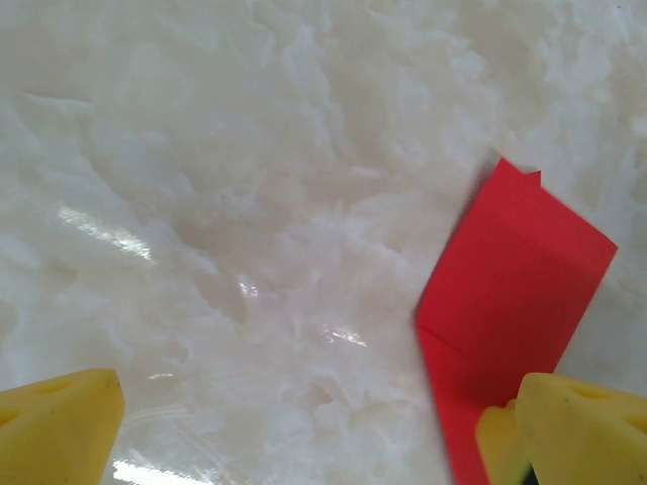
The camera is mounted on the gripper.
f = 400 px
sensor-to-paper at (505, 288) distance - 21.9 cm
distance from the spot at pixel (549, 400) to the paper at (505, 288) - 14.7 cm
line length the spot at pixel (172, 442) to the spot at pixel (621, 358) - 26.4 cm
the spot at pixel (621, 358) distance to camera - 24.5 cm
